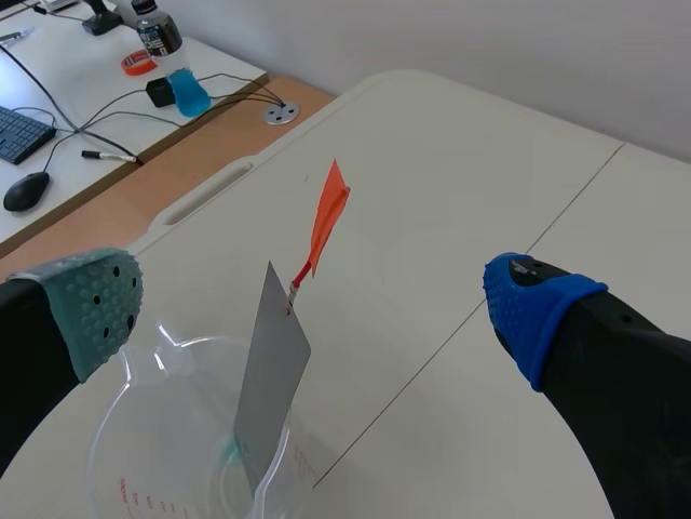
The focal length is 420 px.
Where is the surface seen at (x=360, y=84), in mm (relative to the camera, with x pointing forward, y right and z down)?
(484, 10, -198)

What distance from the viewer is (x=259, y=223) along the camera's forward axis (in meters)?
0.379

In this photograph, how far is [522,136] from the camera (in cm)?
39.3

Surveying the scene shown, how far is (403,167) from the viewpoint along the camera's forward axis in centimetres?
39.4

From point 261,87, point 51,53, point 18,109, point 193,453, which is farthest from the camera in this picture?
point 51,53

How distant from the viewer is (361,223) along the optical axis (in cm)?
36.1

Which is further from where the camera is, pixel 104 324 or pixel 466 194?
pixel 466 194

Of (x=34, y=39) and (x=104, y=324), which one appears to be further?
(x=34, y=39)

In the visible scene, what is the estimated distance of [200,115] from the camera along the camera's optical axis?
0.901 metres

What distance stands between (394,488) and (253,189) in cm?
28.4

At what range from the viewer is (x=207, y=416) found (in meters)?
0.248

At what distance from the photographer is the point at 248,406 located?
20.9 cm

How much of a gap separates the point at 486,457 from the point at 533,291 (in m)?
0.187

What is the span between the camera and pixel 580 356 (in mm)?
82

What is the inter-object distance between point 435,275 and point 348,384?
10.4cm

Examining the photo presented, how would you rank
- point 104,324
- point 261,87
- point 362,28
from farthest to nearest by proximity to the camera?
point 261,87 → point 362,28 → point 104,324

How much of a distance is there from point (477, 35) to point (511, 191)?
0.310 metres

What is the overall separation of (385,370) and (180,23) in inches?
48.51

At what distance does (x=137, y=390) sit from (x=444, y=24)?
58.1 centimetres

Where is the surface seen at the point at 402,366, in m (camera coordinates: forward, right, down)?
(0.281, 0.034, 0.072)

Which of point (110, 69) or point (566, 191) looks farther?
point (110, 69)

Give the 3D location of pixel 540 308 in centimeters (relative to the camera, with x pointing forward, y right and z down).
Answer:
(9.1, 4.1, 1.1)

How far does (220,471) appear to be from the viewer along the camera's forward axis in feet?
0.838
